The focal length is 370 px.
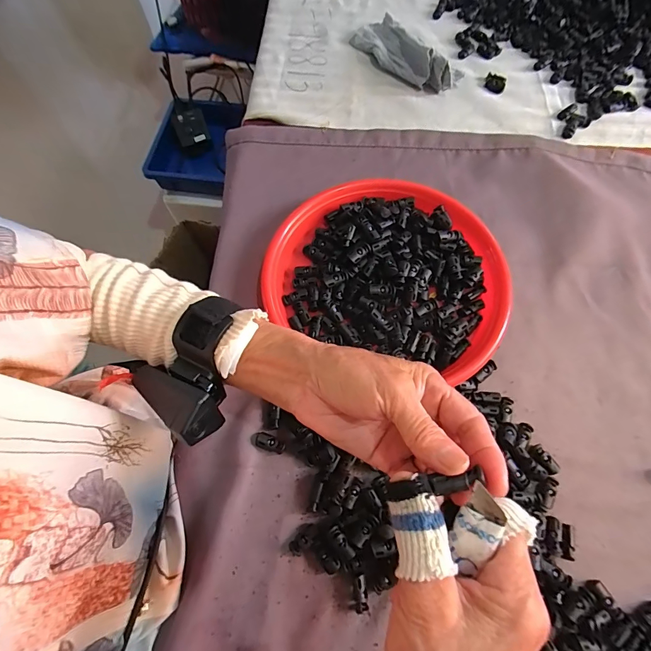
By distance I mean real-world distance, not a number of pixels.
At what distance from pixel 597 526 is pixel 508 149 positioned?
430mm

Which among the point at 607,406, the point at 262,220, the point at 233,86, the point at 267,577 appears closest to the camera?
the point at 267,577

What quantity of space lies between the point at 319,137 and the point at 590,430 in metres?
0.47

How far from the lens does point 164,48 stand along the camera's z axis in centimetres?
95.3

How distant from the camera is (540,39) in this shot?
1.808 ft

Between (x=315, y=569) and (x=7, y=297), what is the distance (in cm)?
30.4

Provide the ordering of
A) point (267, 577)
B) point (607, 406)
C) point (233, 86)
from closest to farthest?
point (267, 577) < point (607, 406) < point (233, 86)

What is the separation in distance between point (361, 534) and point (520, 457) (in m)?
0.16

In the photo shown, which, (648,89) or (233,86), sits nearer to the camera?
(648,89)

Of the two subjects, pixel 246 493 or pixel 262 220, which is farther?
pixel 262 220

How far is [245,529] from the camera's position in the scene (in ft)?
1.07

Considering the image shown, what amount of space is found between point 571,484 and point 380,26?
2.220ft

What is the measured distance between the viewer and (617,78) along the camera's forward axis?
526 mm

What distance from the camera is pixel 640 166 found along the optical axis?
46.9 cm

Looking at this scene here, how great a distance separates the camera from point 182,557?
312mm

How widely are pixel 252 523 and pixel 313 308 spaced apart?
0.21m

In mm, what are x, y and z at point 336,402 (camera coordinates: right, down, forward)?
(6, 45, 213)

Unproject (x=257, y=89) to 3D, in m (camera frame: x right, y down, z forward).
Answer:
(-0.099, -0.342, 0.532)

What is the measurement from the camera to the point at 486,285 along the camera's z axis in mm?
403

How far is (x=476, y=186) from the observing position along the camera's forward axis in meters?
0.47

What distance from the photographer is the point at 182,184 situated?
2.772 feet

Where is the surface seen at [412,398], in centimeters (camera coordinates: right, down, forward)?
(4.7, 4.0, 19.9)
